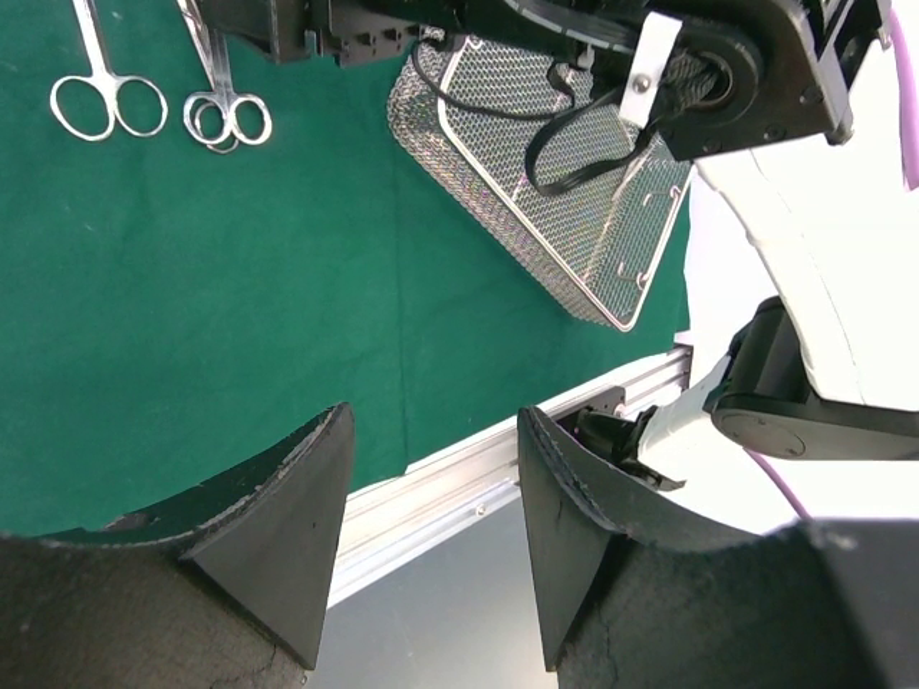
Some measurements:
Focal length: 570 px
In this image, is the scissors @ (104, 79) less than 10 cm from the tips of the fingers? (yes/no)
no
